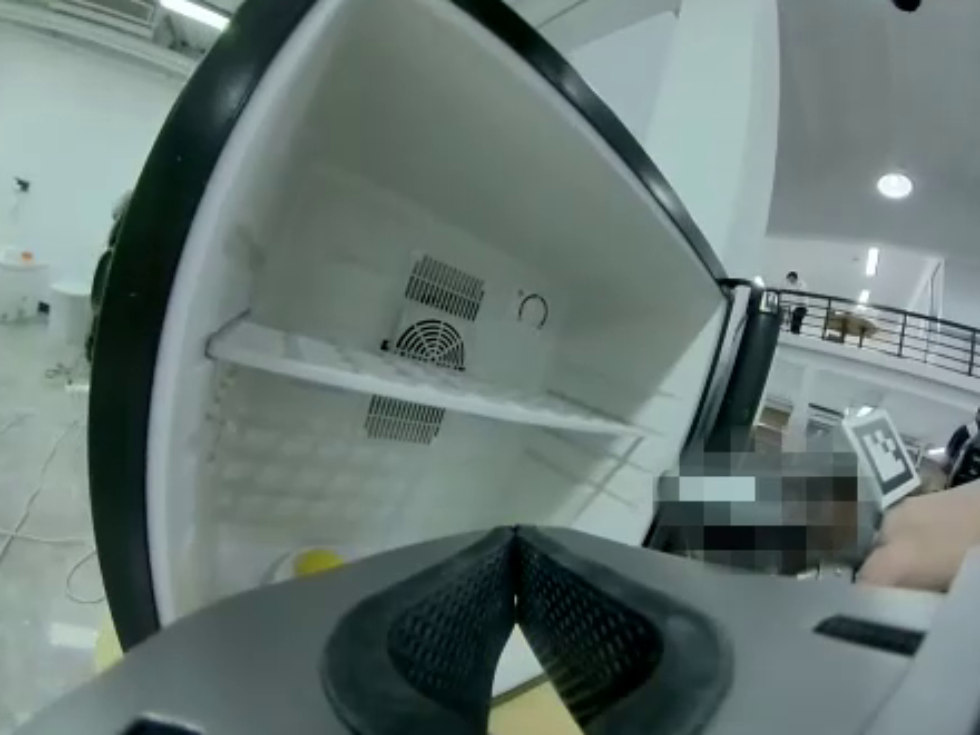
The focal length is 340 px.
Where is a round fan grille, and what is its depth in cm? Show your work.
Pixel: (430, 341)
Edge pixels: (405, 334), (463, 349)
Size in pixels = √((463 − 405)² + (349 − 334)²) = 60 px
Physical size ≈ 6.7 cm
Depth = focal length × physical size / size in pixels = 340 × 6.7 / 60 = 38.0 cm
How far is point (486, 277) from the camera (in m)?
0.379
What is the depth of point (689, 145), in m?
0.525
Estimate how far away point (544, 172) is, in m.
0.196
